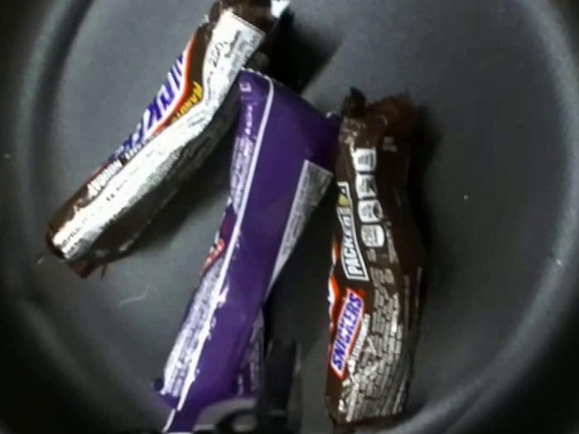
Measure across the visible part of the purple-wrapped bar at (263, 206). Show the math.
True size ≈ 12.0 cm
Opposite edges: (208, 406), (295, 94)
Size in the image = √((295 − 208)² + (406 − 94)²) = 324 px
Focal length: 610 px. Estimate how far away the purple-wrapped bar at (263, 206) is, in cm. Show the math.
Depth = focal length × true size ÷ size in the image = 610 × 12.0 ÷ 324 = 22.6 cm
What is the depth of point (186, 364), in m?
0.229
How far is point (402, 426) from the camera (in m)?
0.246
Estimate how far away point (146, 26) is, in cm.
24.4
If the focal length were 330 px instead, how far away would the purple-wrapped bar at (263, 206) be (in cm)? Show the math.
Depth = focal length × true size ÷ size in the image = 330 × 12.0 ÷ 324 = 12.2 cm
